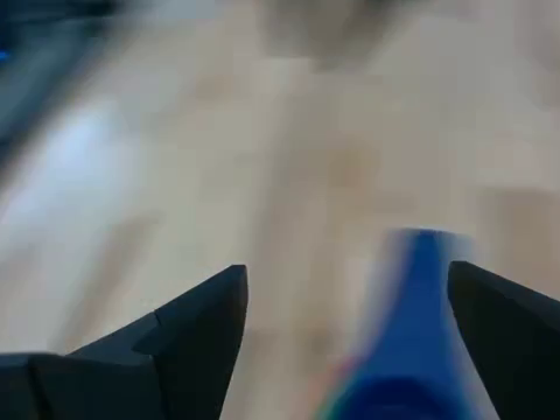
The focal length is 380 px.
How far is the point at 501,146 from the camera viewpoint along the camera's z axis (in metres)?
0.290

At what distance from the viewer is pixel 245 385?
237 mm

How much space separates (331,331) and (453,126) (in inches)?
8.12

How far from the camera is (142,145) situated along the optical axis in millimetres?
446

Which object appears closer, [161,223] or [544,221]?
[544,221]

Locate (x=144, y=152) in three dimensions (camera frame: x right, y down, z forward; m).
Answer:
(-0.150, -0.064, 0.435)

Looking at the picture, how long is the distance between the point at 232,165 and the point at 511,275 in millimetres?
258

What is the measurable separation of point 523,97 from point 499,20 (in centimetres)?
13.5

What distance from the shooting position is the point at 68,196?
42.6 cm

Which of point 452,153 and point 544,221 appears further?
point 452,153

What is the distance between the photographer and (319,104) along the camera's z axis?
0.394 meters

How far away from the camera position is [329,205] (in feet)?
1.007

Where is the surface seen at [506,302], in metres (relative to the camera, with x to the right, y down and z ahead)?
(0.047, 0.019, 0.074)

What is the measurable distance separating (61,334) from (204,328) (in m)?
0.289

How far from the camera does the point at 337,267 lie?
26.9 cm

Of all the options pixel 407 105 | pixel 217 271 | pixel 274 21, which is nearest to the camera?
pixel 217 271

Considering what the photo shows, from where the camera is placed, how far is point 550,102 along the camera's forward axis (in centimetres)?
30.1

